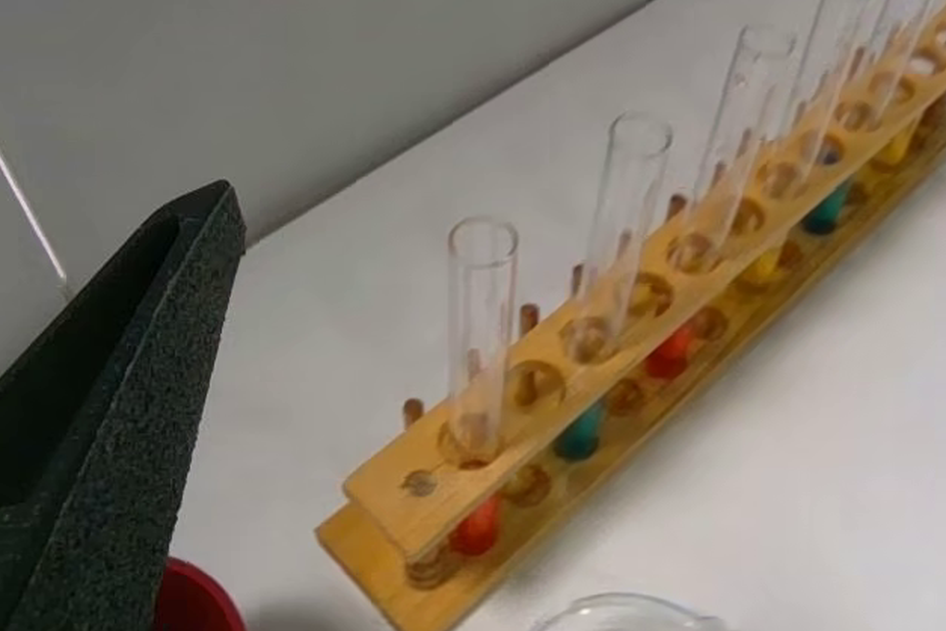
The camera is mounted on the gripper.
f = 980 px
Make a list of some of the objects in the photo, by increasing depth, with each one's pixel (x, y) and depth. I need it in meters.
1. glass test tube: [482, 251]; 0.265 m
2. glass test tube: [629, 190]; 0.292 m
3. glass test tube: [758, 79]; 0.326 m

